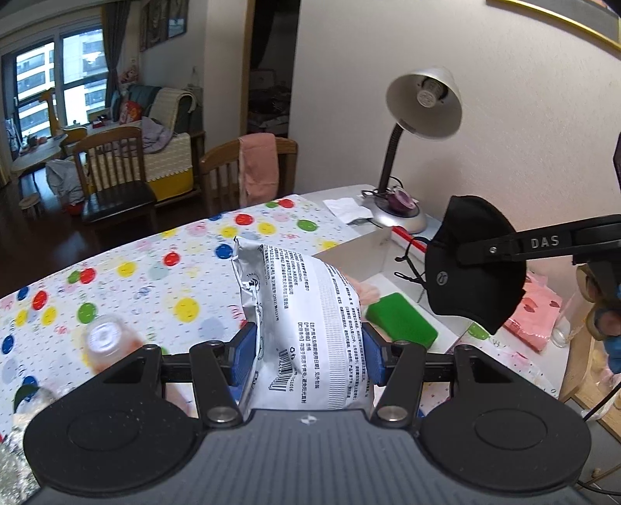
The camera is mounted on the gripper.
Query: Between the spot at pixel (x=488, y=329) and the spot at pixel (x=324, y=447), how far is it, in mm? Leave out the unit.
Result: 197
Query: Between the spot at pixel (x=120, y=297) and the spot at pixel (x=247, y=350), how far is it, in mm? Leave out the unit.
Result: 428
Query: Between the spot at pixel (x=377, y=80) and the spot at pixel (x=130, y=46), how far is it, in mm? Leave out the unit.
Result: 4113
